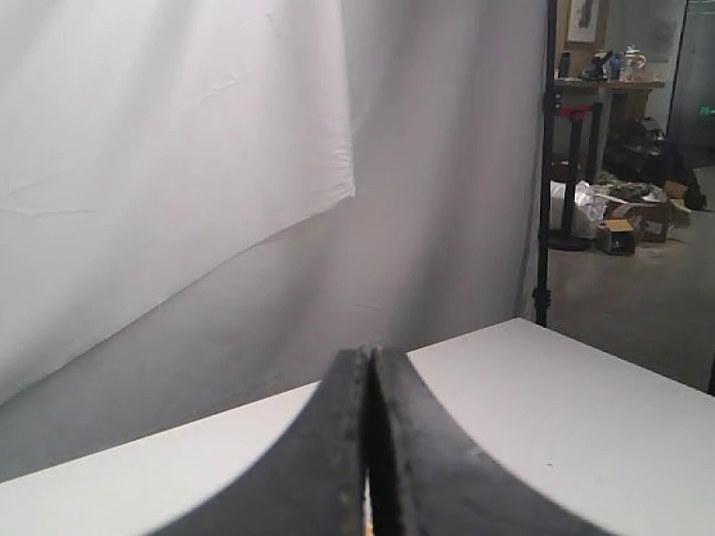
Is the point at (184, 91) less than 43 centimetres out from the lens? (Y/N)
N
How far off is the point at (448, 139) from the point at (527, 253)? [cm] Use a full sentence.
The point at (527, 253) and the point at (448, 139) sit about 32.9 centimetres from each other.
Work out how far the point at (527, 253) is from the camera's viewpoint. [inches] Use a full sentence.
From the lens, the point at (527, 253) is about 50.4 inches away.
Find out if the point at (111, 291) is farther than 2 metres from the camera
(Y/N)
N
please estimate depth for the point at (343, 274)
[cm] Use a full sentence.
The point at (343, 274) sits 103.0 centimetres from the camera.
